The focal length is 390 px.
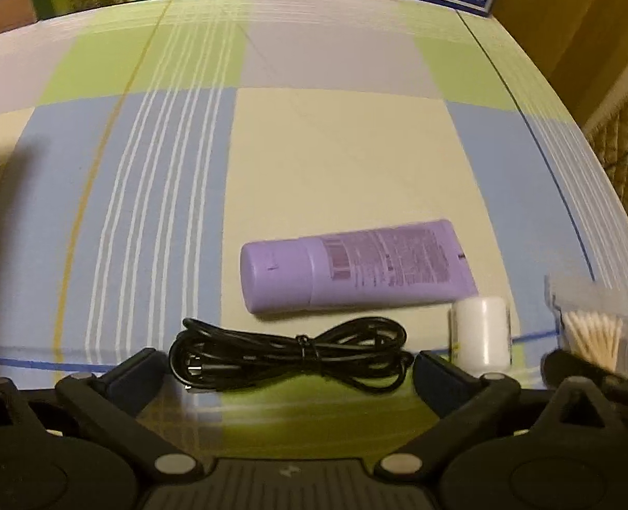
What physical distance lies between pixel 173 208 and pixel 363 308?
10.2 centimetres

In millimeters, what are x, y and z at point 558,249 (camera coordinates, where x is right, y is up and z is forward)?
(152, 4, 204)

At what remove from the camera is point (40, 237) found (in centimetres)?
16.0

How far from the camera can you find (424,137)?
0.227 meters

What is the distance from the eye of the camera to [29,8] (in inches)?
9.31

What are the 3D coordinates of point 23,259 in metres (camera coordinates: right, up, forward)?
(-0.145, -0.002, 0.153)

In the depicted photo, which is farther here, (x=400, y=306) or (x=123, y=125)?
(x=123, y=125)

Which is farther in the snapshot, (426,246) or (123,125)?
(123,125)

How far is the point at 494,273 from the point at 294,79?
0.173 meters

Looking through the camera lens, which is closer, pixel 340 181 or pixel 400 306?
pixel 400 306

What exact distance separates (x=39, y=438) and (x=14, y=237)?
0.505ft

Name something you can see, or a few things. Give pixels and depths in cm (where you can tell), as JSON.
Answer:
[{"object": "tabletop", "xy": [335, 154], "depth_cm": 20.9}, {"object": "coiled black cable", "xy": [294, 361]}, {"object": "small white bottle", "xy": [480, 335], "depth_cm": 14.6}, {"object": "purple tube", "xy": [356, 268], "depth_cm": 15.0}]

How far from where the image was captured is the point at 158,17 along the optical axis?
0.263 metres

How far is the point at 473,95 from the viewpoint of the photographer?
10.31 inches

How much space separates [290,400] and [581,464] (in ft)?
0.377

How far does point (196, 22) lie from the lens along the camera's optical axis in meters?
0.263

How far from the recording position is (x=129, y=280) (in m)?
0.159

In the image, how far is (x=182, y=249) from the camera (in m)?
0.170
